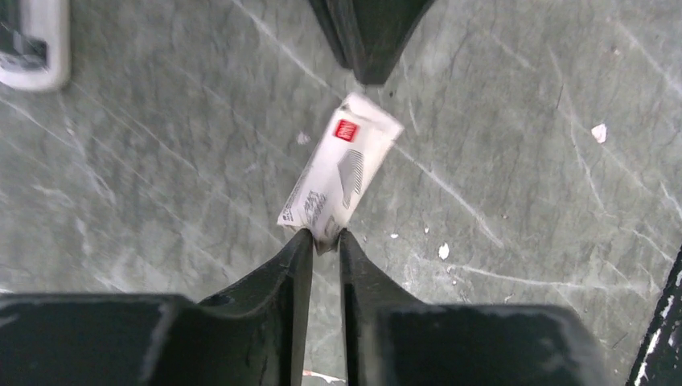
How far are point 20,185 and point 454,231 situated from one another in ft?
0.71

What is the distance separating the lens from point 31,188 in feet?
0.54

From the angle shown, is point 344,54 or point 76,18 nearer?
point 344,54

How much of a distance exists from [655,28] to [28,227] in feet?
1.10

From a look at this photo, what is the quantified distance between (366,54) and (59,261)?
0.17m

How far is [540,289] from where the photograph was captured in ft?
0.63

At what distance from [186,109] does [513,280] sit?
0.632 ft

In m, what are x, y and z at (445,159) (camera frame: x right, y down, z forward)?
(0.055, -0.019, 0.181)

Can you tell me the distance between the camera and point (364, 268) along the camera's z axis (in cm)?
9.9

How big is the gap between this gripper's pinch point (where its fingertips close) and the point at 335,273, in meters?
0.04

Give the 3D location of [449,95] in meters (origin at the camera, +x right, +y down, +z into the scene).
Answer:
(0.056, -0.051, 0.178)

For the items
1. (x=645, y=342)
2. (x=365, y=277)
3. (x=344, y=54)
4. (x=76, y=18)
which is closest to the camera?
(x=365, y=277)

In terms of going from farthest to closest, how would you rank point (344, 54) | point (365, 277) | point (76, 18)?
point (76, 18) > point (344, 54) > point (365, 277)

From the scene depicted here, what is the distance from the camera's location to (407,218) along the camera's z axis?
0.18m

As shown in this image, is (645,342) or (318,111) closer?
(318,111)

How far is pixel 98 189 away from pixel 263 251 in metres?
0.09

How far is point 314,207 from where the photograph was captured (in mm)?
142

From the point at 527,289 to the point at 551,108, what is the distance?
99 millimetres

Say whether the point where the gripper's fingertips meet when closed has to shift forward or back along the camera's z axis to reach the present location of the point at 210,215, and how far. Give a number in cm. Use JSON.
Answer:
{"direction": "forward", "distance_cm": 2.3}

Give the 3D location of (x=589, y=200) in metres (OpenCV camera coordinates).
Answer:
(0.138, 0.003, 0.190)

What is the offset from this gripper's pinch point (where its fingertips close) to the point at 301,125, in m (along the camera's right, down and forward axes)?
(-0.013, -0.052, 0.023)

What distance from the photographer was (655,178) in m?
0.19

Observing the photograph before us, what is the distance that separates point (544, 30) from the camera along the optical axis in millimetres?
179

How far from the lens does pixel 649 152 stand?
0.626 feet

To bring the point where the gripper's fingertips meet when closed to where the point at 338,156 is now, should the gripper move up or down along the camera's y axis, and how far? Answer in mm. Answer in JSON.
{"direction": "up", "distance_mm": 33}

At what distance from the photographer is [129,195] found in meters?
0.17
